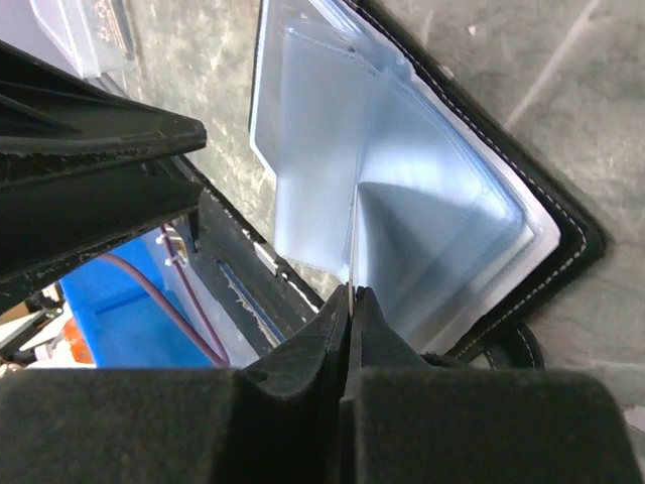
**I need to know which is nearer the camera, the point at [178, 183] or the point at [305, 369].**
The point at [305, 369]

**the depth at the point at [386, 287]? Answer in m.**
0.160 metres

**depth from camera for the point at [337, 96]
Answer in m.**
0.148 metres

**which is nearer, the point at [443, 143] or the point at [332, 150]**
The point at [443, 143]

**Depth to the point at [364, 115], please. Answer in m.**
0.141 metres

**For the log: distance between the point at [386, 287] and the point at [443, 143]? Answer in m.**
0.061 metres

